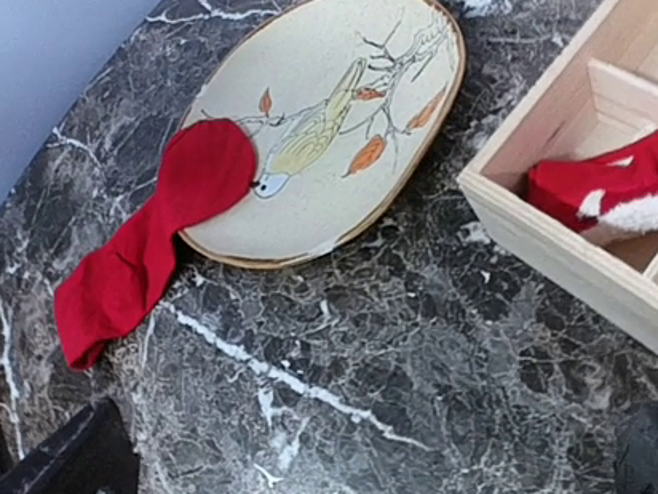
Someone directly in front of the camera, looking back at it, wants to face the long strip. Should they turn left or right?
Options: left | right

right

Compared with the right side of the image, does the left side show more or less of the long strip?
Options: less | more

more

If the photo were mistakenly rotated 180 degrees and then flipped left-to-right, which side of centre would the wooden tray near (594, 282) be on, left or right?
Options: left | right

right

